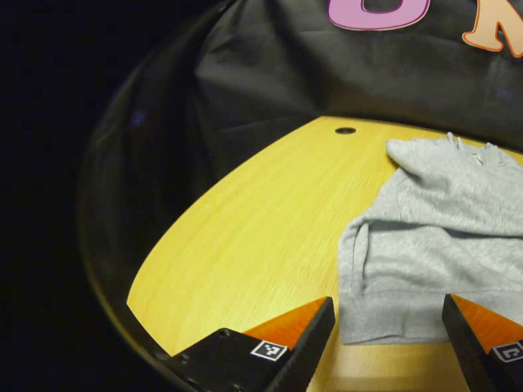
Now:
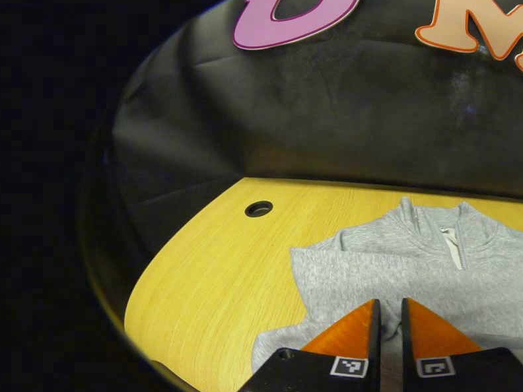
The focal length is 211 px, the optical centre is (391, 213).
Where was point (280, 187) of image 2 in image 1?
[356, 122]
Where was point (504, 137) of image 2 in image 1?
[518, 108]
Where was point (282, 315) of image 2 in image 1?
[381, 173]
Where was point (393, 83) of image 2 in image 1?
[447, 65]
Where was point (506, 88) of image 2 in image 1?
[522, 75]
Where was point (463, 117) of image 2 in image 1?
[490, 91]
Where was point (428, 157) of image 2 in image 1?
[465, 114]
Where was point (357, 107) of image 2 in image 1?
[423, 77]
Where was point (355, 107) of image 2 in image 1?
[421, 76]
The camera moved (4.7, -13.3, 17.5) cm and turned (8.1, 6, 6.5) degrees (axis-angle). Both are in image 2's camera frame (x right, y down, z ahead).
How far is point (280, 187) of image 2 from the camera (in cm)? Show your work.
Same point in image 1: (356, 122)
Lens distortion: too large to triangulate
Depth by eye ≈ 37.4 cm
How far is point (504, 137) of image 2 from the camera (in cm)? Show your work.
Same point in image 1: (518, 108)
Lens distortion: too large to triangulate
Depth by eye ≈ 33.3 cm
